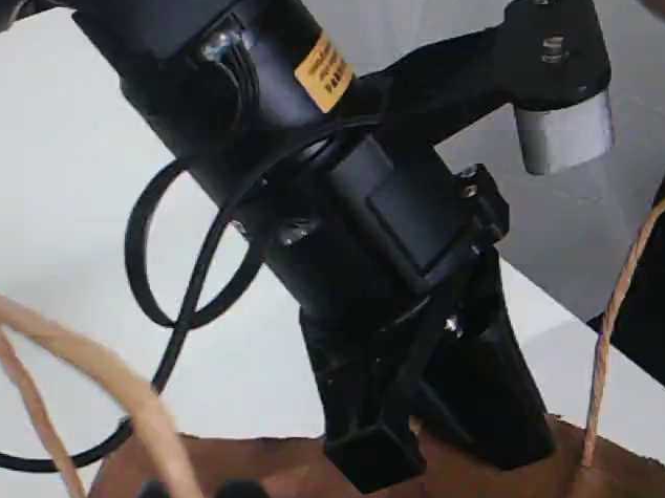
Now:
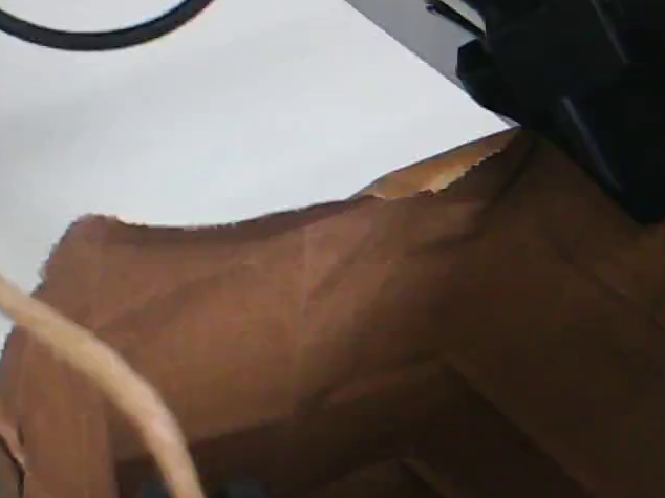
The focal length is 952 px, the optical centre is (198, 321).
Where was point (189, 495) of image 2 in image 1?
on the gripper
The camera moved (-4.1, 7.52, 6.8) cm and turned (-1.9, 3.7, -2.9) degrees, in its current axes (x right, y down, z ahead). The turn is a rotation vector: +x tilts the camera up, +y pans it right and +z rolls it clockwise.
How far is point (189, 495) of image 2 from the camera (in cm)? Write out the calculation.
In image 1: it moves with the camera, so can't triangulate
Depth: about 10.9 cm
